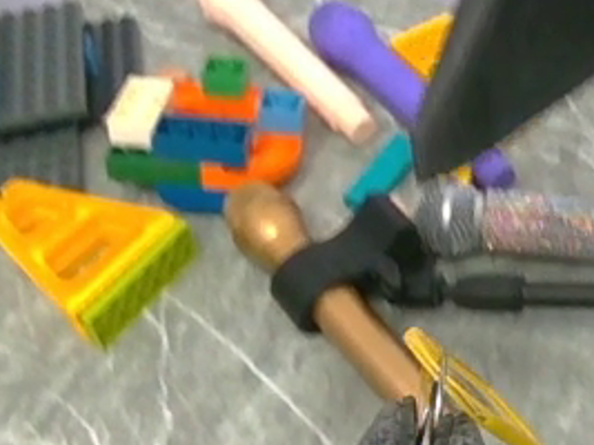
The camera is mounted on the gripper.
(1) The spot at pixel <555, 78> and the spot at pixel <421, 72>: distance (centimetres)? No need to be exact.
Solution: about 60 centimeters
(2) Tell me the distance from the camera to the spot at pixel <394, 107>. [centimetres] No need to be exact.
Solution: about 75 centimeters
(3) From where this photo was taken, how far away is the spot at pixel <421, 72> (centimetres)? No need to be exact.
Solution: about 79 centimeters
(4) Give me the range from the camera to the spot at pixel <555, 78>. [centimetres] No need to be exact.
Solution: about 19 centimeters
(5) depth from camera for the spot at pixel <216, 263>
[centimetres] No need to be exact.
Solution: about 69 centimeters
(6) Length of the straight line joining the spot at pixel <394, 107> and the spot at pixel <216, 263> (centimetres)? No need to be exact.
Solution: about 19 centimeters
